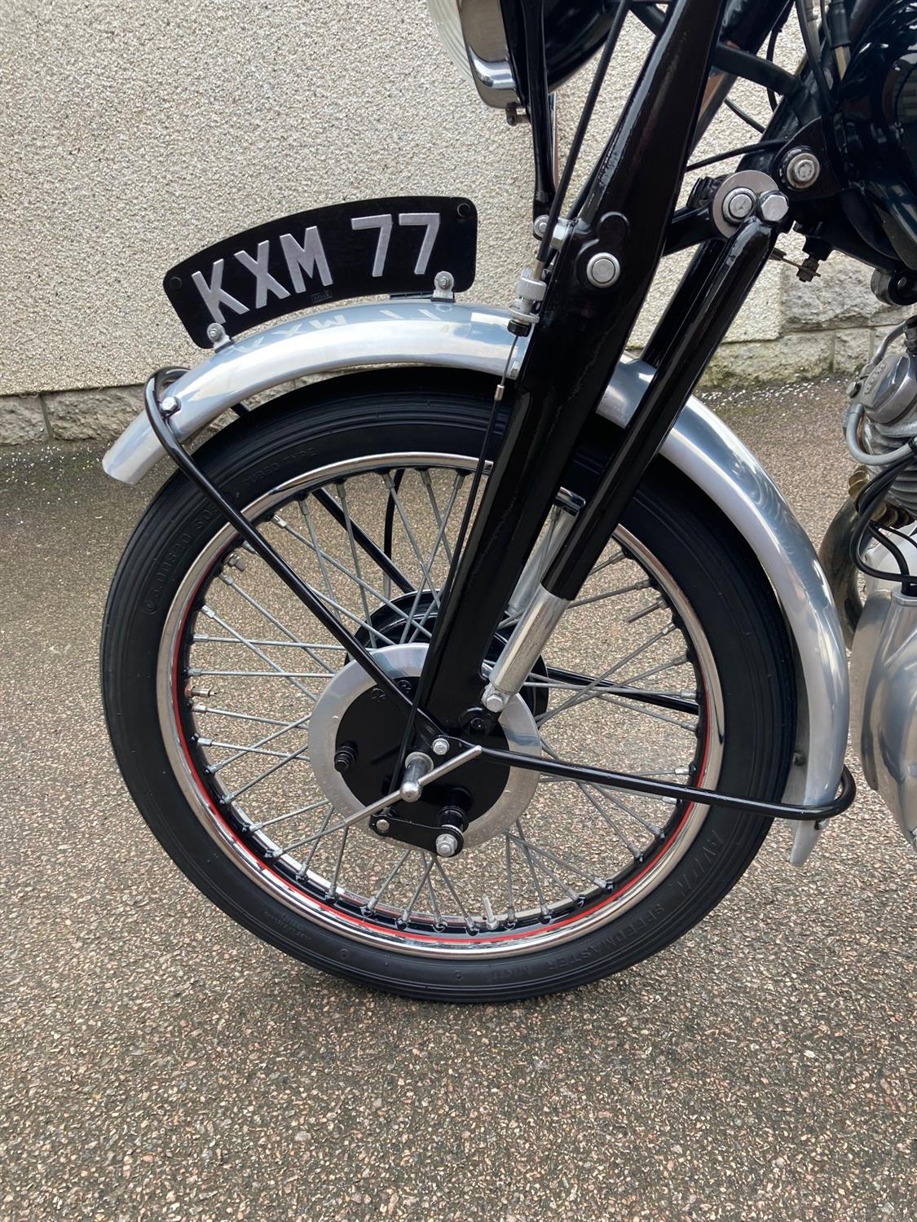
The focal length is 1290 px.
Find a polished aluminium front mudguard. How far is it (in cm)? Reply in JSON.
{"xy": [618, 403], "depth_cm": 111.1}
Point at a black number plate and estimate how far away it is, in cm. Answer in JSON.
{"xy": [324, 261], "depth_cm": 113.0}
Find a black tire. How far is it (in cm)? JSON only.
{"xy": [449, 429], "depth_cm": 115.5}
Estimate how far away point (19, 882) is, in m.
1.602
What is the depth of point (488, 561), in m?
1.149
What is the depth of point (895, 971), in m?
1.403
